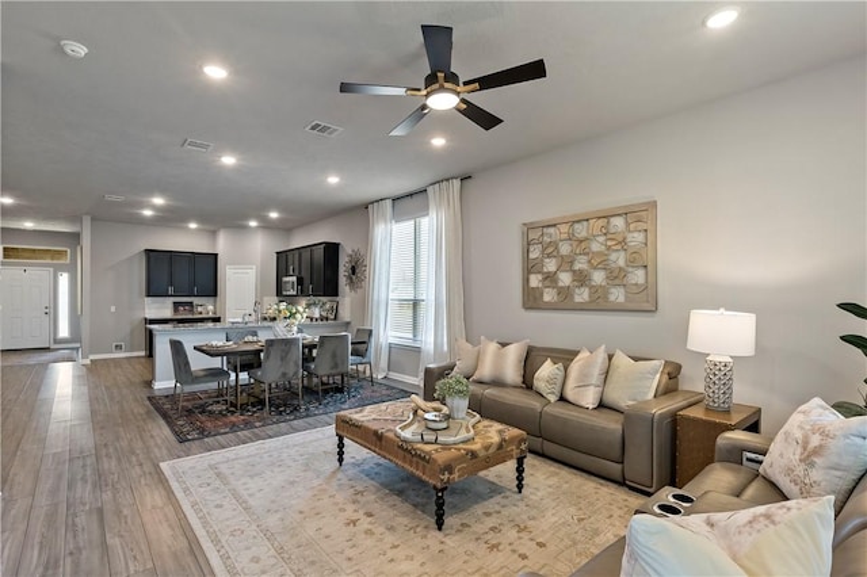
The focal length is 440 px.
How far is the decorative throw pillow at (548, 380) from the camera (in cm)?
398.2
